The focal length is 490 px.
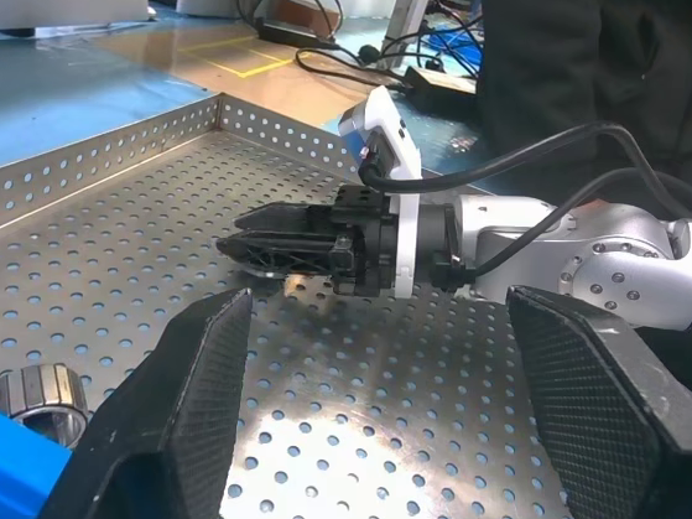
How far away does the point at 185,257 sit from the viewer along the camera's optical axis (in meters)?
0.313

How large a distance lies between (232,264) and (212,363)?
24.9cm

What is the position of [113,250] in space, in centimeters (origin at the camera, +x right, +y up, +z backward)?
(-14.6, 0.5, -29.9)

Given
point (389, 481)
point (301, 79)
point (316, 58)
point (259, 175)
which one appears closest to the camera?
point (389, 481)

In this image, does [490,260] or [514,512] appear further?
[490,260]

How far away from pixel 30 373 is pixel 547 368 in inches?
7.53

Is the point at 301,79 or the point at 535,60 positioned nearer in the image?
the point at 535,60

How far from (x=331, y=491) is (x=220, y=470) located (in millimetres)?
142

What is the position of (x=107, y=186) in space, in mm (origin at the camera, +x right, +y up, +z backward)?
(-181, 55, -360)

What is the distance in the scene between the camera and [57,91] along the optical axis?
47.6cm

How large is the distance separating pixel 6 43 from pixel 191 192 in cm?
37.3

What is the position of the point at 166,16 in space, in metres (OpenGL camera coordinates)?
(-0.326, 0.442, -0.864)

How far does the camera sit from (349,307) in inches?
12.38

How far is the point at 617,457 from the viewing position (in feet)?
0.226

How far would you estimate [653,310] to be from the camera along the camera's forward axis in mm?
256

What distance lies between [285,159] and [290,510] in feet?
1.191

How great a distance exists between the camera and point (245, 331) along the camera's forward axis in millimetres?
100

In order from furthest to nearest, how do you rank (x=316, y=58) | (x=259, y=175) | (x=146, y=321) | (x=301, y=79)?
(x=316, y=58) → (x=301, y=79) → (x=259, y=175) → (x=146, y=321)

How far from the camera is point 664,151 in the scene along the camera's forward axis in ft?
1.734

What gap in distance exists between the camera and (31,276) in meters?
0.262

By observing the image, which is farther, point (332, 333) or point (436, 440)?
point (332, 333)

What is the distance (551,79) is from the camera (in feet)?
1.737

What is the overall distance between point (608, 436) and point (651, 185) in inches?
8.89
